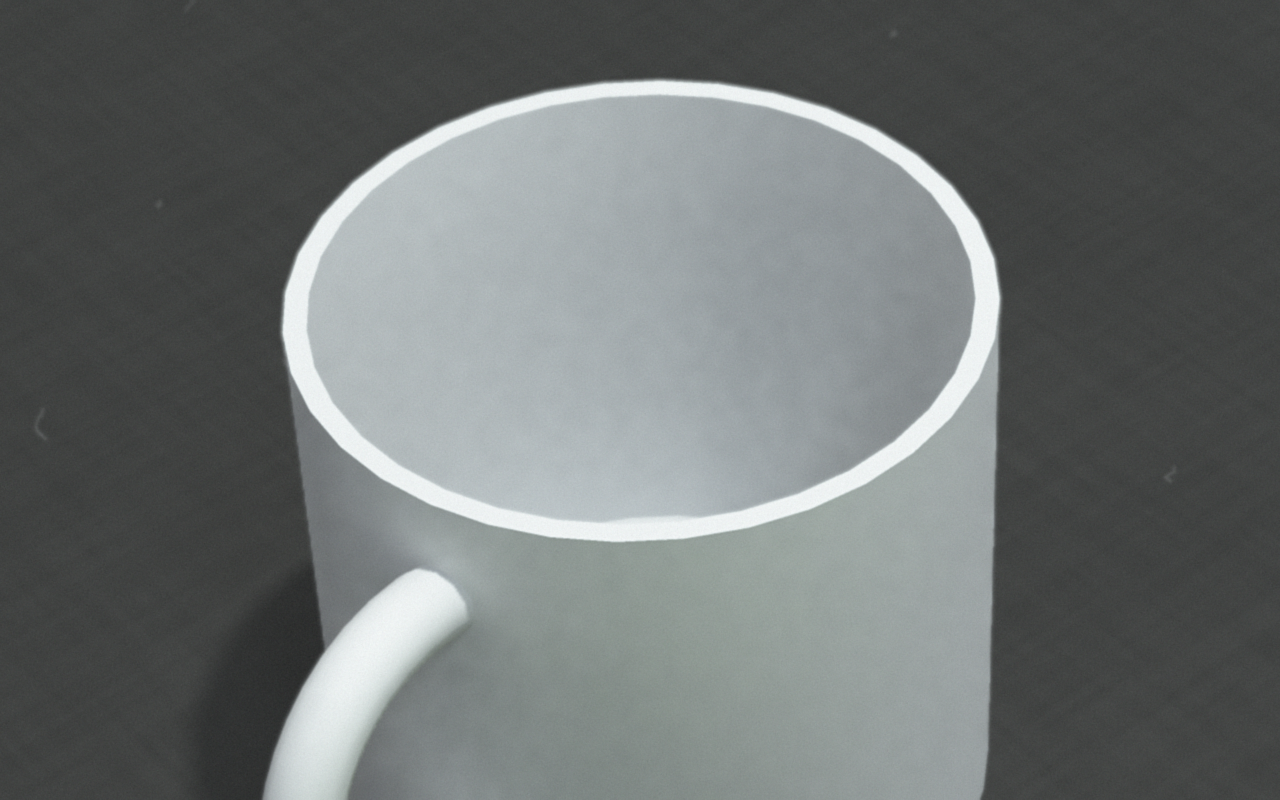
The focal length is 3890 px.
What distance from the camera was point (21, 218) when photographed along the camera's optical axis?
0.645 metres

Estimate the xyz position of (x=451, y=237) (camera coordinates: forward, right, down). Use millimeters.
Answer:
(531, -26, -22)

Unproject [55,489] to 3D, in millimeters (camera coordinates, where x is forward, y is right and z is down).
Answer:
(595, -89, 14)

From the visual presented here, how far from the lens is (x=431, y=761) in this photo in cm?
50.1

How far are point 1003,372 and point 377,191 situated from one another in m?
0.131

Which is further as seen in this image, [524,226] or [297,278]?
[524,226]

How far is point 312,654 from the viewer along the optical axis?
1.855ft

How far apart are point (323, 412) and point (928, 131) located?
0.653ft

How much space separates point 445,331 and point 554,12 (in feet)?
0.508

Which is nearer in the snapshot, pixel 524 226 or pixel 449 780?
pixel 449 780

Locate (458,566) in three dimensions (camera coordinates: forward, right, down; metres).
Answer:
(0.472, -0.022, 0.020)

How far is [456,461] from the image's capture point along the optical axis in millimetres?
556

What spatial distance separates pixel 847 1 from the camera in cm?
68.2

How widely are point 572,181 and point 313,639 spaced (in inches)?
3.24

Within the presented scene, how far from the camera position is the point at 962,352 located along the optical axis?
0.512 metres

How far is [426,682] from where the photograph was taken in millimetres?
491

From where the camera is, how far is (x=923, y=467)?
47.5cm

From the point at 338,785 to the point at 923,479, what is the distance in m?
0.080

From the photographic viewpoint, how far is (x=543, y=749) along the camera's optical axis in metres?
0.488

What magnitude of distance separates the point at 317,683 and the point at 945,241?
0.347 ft

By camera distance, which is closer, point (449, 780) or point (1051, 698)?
point (449, 780)
